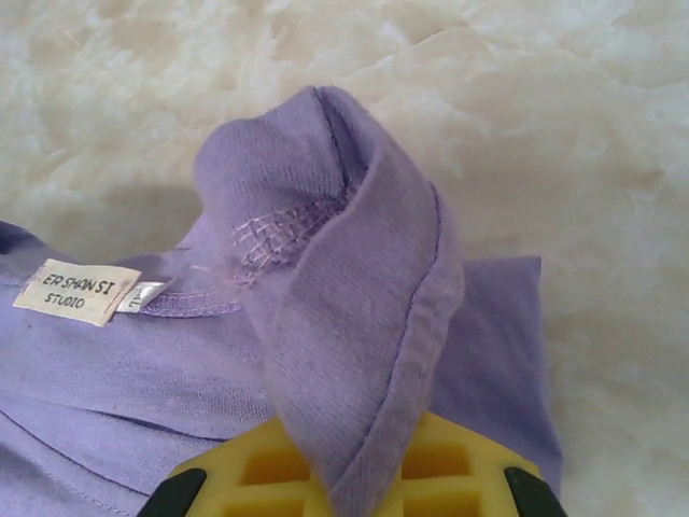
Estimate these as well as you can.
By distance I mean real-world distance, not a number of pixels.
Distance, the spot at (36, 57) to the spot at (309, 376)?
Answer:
I'd say 426 millimeters.
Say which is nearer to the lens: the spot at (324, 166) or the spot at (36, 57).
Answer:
The spot at (324, 166) is closer to the camera.
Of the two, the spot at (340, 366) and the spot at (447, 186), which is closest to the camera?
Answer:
I'd say the spot at (340, 366).
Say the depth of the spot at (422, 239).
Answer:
83 millimeters from the camera.
